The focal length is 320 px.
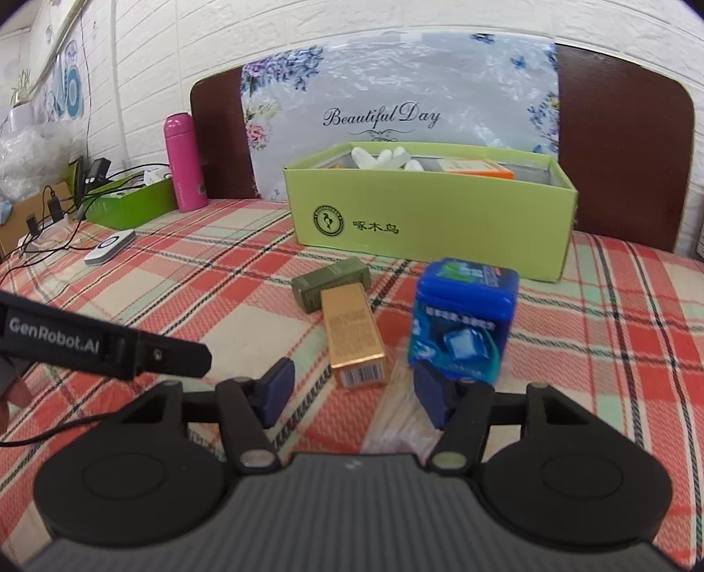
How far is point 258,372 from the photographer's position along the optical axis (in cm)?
20.4

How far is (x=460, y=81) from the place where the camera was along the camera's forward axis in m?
0.336

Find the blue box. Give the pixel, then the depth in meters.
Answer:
(462,317), 0.159 meters

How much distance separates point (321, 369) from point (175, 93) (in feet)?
2.321

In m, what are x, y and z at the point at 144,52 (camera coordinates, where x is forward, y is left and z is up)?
(0.532, 0.519, 0.581)

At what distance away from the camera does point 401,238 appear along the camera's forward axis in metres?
0.303

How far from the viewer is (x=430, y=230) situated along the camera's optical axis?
285 mm

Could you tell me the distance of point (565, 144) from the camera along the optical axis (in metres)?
0.315

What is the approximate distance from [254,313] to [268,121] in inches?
14.37

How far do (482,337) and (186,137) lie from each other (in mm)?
606

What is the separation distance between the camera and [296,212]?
34.0cm

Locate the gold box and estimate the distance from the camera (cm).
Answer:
[354,341], 18.8 cm

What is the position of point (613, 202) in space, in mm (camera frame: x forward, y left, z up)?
(313, -338, 107)

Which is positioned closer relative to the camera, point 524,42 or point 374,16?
point 524,42

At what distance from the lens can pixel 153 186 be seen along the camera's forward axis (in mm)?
535

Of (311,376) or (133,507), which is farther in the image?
(311,376)

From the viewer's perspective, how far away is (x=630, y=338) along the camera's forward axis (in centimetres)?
18.7

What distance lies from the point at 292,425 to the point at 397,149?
35.4 cm

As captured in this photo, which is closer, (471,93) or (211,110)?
(471,93)

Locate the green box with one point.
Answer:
(431, 220)
